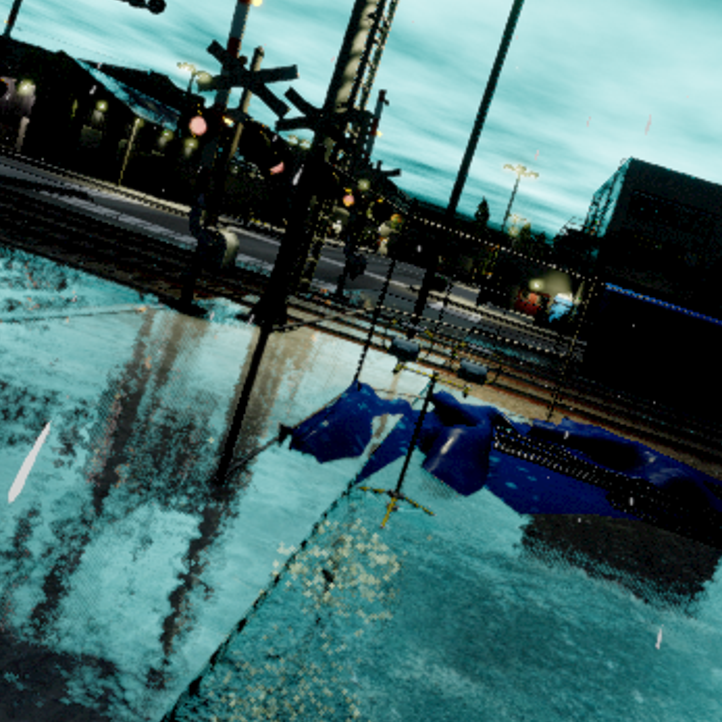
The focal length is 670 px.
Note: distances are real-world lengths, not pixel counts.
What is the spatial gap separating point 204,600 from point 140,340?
644 cm

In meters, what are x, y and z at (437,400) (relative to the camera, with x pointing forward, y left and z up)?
(11.12, -1.32, -0.64)

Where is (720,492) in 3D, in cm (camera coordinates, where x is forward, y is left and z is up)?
(1134, -643, -234)

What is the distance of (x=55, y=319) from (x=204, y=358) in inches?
81.9

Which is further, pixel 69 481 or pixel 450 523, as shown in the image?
pixel 450 523

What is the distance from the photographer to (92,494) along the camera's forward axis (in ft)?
17.9

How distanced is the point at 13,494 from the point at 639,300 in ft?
39.9

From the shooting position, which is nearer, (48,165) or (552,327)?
(552,327)

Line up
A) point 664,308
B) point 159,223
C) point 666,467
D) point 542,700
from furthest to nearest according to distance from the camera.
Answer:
point 159,223
point 664,308
point 666,467
point 542,700

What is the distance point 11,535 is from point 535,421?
8.45 m

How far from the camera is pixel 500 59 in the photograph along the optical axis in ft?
42.9

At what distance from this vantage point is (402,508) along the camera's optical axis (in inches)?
281

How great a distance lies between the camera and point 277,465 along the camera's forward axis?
23.2 ft

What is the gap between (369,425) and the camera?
9.25 m

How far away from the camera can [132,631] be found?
4.06m

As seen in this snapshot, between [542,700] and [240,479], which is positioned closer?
[542,700]

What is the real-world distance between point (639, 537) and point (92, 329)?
8.08 metres

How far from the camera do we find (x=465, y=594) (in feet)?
19.1

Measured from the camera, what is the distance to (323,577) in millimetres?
5461

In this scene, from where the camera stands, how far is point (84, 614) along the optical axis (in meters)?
4.10

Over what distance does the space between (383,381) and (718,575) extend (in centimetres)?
644

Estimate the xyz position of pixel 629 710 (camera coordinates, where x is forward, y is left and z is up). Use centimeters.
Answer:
(479, -195, -251)

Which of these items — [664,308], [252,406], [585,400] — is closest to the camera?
[252,406]
